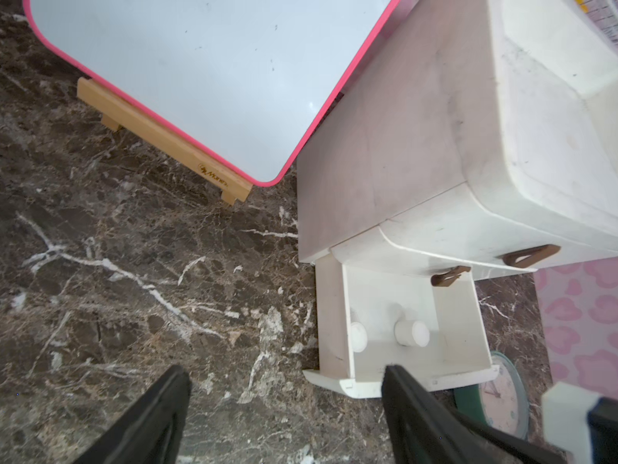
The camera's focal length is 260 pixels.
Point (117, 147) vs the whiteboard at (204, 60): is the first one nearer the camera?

No.

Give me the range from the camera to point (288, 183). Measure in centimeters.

39.1cm.

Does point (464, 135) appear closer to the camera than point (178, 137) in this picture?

Yes.

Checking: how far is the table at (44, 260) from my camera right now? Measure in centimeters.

22.4cm.

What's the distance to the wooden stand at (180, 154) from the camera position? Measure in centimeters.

26.5cm.

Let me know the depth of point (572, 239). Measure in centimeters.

22.6cm.

